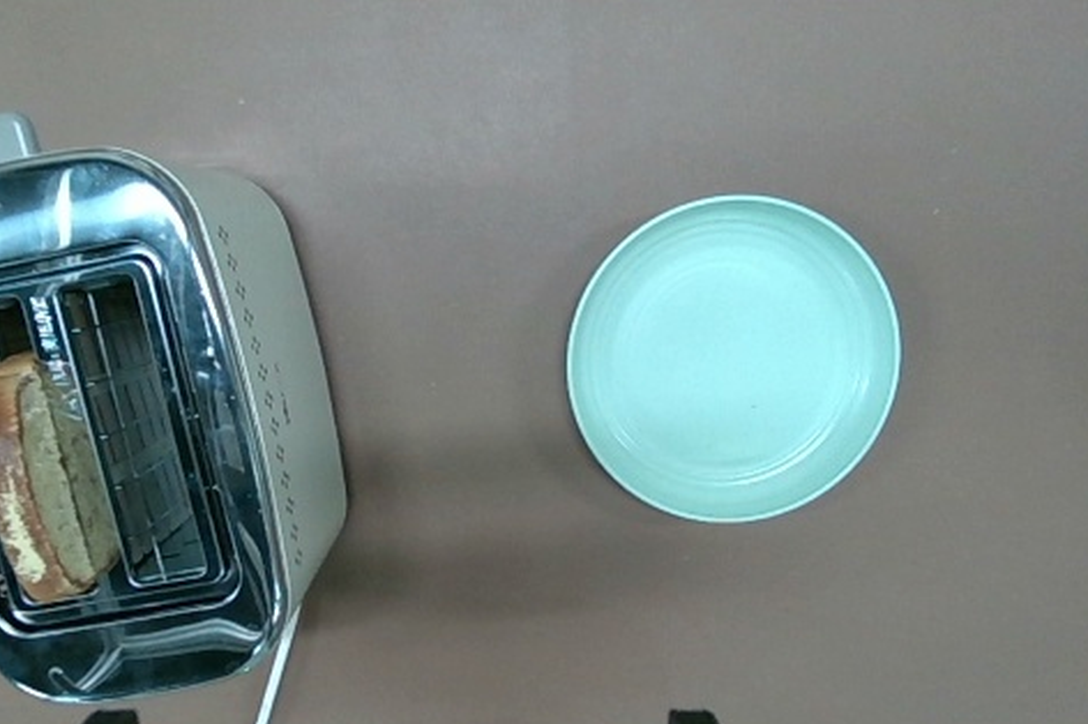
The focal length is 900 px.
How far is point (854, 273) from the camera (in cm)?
53.0
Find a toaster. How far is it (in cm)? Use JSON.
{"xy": [146, 277], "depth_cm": 38.0}
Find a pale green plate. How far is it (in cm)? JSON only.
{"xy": [736, 344], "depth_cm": 55.0}
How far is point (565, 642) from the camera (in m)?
0.59
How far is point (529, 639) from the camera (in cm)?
59.4
